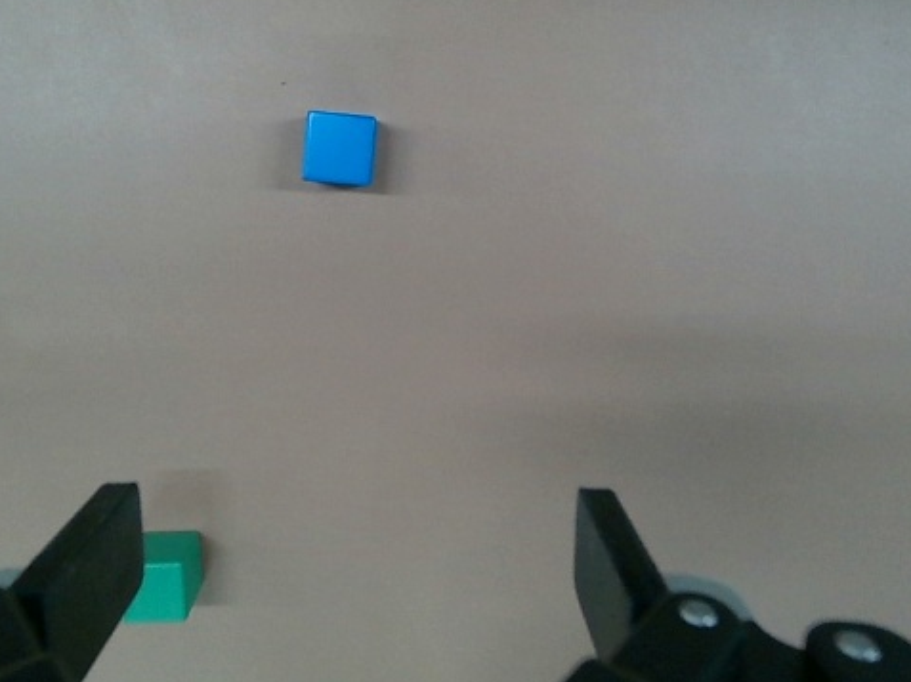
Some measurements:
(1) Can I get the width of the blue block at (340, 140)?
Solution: 5.0 cm
